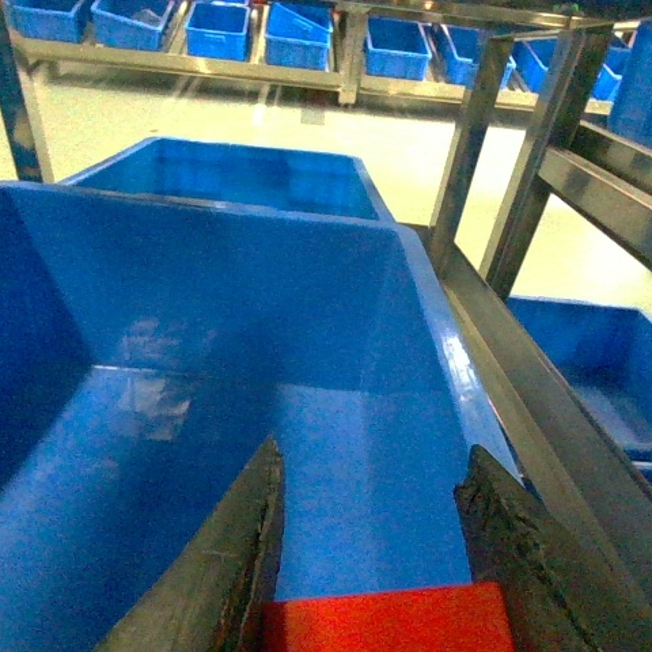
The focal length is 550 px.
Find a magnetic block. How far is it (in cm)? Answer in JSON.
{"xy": [389, 618], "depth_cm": 6.8}
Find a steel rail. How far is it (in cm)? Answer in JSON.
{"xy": [531, 394], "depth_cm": 57.0}
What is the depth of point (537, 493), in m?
0.482
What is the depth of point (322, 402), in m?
0.513
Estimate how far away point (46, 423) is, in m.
0.450
